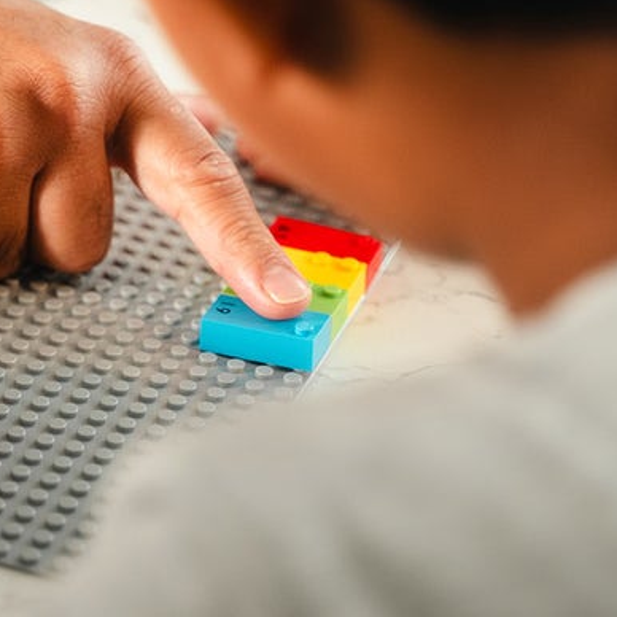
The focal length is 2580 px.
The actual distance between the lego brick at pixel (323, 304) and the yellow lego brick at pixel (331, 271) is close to 17 mm.
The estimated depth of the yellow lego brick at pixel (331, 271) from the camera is 673 mm.
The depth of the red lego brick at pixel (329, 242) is 685 mm.
